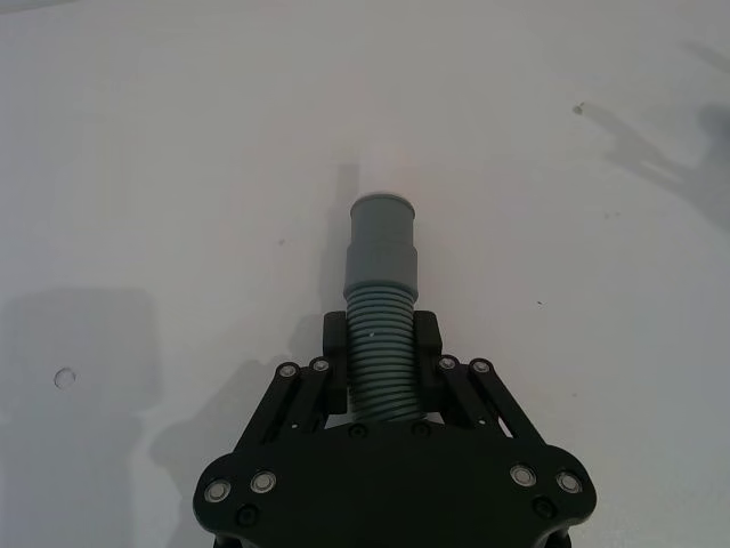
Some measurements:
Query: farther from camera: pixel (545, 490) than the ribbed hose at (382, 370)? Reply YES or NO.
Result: NO
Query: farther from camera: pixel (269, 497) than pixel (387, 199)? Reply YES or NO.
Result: NO
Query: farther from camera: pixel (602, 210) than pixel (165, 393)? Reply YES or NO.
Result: YES
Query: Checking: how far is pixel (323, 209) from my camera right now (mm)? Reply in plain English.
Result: The range from the camera to pixel (323, 209) is 171 millimetres.
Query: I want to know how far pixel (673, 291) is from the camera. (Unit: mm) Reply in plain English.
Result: Pixel (673, 291) has a depth from the camera of 172 millimetres.
